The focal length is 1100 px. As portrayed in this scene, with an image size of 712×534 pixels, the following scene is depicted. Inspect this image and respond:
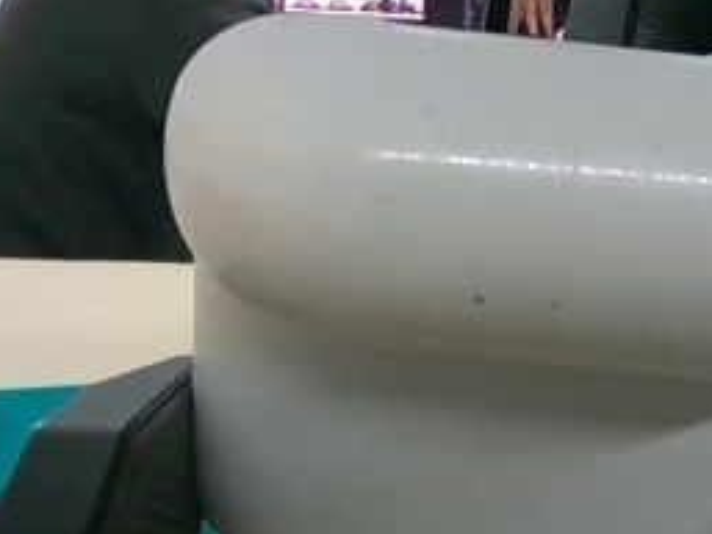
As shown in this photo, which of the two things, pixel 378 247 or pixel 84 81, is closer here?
pixel 378 247

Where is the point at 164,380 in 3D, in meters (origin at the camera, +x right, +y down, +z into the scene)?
(-0.016, 0.010, 0.093)

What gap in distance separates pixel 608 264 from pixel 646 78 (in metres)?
0.015

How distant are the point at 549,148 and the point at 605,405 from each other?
0.067 ft

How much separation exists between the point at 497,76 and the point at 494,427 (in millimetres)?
26

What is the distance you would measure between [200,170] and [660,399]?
3.8 centimetres

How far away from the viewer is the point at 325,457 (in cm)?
8.6

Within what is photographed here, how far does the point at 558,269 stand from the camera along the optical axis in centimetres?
7.3

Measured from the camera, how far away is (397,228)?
0.073 meters

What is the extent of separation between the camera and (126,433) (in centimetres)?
8.0

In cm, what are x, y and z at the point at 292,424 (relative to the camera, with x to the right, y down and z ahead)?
(-0.5, 1.3, 8.6)

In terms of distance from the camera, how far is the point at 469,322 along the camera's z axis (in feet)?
0.245

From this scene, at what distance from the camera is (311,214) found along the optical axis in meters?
0.074

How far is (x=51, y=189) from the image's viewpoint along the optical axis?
0.972 meters

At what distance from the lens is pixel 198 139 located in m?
0.079

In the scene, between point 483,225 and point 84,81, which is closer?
point 483,225
